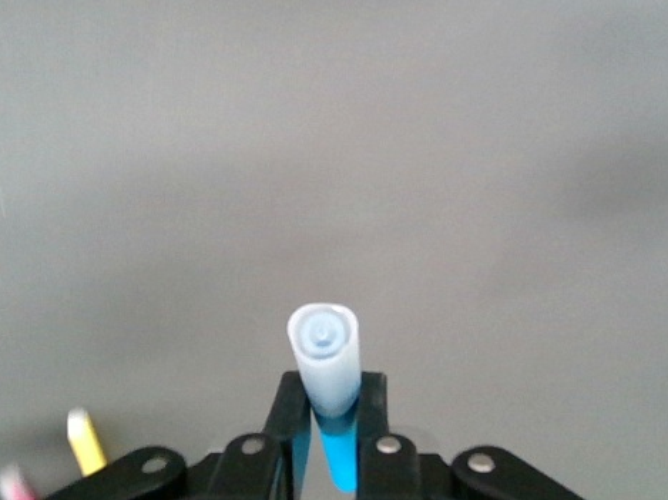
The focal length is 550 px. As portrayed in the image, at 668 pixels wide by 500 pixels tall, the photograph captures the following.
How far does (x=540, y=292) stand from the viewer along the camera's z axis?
15.80 inches

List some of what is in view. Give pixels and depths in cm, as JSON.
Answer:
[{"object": "blue marker", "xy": [326, 366], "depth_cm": 13.2}]

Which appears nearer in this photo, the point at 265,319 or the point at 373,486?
the point at 373,486

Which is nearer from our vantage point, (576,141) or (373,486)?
(373,486)

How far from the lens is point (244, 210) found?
382 millimetres

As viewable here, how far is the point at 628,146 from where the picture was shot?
0.35 m

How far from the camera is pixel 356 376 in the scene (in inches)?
5.59

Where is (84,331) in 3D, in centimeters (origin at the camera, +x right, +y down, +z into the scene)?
(-18.9, 6.1, 42.9)

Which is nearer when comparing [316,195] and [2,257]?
[316,195]

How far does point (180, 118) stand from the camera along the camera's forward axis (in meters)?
0.36

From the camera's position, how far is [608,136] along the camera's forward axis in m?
0.35

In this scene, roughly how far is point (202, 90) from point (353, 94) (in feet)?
0.32

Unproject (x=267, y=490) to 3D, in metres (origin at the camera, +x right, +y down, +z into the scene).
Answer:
(-0.013, 0.046, 0.108)

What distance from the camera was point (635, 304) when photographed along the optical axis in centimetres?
40.3

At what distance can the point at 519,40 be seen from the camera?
1.077ft

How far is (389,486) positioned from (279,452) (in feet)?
0.09

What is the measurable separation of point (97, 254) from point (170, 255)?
0.171 ft

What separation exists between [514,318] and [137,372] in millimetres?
295
